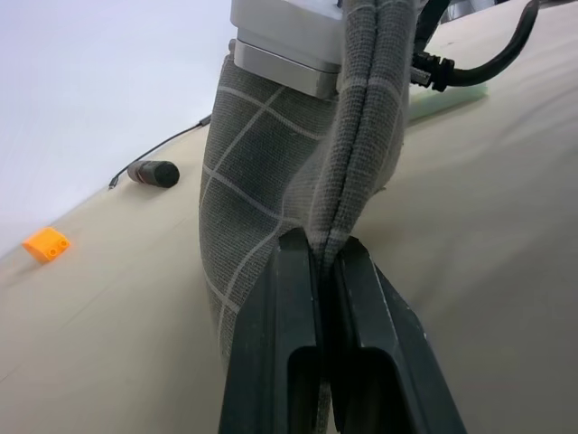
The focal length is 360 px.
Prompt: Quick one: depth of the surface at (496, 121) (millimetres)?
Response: 236mm

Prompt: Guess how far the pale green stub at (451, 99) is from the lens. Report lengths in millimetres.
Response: 279mm

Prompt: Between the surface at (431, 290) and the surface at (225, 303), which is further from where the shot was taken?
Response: The surface at (431, 290)

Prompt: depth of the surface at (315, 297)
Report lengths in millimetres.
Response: 66mm

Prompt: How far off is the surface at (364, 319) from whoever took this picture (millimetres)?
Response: 63mm

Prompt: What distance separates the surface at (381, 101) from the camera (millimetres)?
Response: 75mm

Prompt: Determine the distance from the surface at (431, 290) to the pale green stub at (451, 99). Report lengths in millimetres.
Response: 202mm

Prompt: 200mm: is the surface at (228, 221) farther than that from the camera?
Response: No

